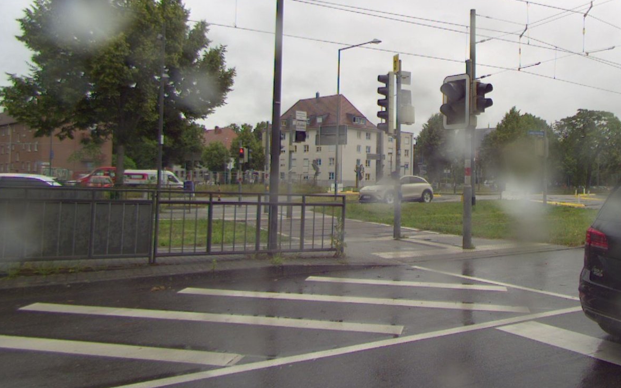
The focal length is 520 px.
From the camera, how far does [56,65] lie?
1076 inches

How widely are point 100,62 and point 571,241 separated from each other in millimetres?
26739

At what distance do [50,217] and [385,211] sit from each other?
12969 millimetres

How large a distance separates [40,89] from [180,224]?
18.4 meters

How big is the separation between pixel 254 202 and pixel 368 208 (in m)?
13.1

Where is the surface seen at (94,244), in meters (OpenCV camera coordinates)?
(-2.67, 0.60, 7.14)

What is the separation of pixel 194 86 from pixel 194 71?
934mm

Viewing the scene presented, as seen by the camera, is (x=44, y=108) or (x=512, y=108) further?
(x=512, y=108)

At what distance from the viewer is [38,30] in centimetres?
2767

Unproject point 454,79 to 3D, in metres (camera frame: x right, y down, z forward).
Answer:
(2.72, -2.08, 9.47)

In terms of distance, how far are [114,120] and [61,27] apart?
513 cm

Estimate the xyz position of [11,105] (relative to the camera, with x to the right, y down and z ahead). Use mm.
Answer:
(-14014, -4124, 27209)

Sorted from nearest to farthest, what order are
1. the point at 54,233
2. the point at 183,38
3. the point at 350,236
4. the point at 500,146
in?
the point at 54,233, the point at 350,236, the point at 183,38, the point at 500,146

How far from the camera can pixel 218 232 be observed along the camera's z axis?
12348mm

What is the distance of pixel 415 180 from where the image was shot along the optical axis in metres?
26.7

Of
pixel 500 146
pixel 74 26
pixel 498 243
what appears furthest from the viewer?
pixel 500 146

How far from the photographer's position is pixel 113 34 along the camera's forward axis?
82.0 ft

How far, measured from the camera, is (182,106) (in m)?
30.7

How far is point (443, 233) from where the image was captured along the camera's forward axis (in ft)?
38.7

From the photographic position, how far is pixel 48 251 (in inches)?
277

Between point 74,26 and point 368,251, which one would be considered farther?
point 74,26

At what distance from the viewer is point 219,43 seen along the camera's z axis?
31.1 metres

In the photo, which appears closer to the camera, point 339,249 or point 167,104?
point 339,249
